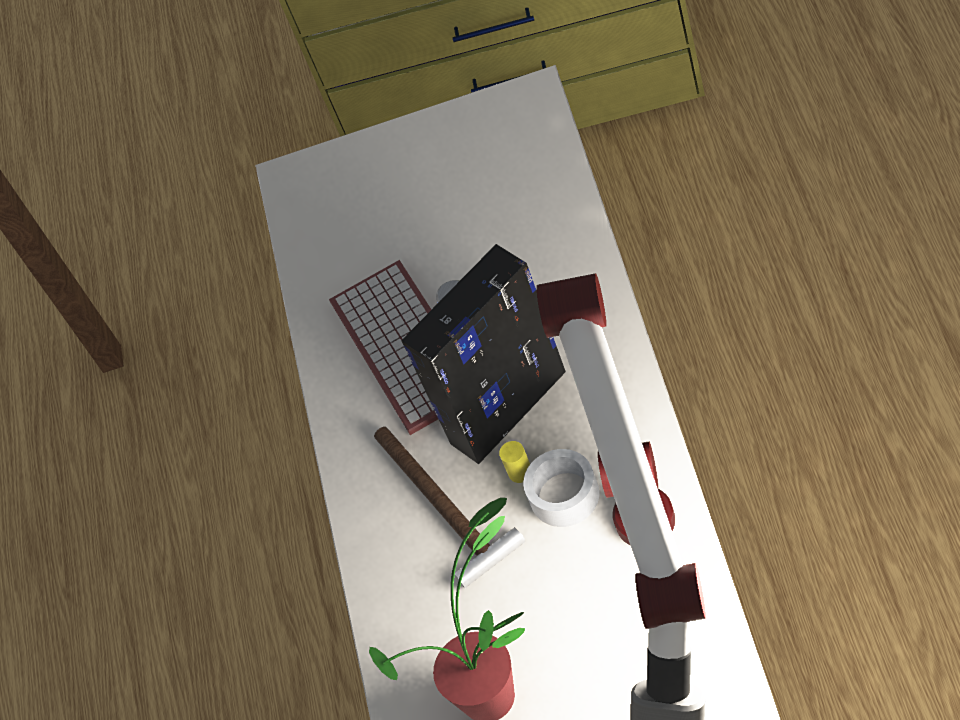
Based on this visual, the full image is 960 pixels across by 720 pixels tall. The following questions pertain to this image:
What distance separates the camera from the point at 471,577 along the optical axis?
2.809m

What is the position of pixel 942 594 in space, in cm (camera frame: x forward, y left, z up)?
(350.8, -82.1, -41.6)

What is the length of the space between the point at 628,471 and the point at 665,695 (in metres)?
0.270

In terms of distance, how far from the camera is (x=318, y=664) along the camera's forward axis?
146.44 inches

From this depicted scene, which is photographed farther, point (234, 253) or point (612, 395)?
point (234, 253)

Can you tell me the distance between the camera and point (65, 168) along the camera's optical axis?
458.2 cm

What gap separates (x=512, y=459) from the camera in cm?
285.4

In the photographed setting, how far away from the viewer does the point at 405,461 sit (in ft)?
9.633

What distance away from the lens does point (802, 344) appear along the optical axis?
12.661ft

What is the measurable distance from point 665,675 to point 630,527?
180 mm

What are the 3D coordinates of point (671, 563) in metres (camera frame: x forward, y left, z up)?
(2.279, -0.221, -0.235)

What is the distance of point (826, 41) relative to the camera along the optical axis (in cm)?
426.3

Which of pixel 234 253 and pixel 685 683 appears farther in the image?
pixel 234 253

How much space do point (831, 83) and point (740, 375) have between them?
2.449 ft

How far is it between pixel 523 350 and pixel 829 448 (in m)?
1.056

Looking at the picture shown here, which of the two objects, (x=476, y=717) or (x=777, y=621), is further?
(x=777, y=621)

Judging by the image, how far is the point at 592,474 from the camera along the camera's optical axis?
2.824m

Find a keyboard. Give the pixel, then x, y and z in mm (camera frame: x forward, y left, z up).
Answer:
(380, 334), at (3086, 155, 40)
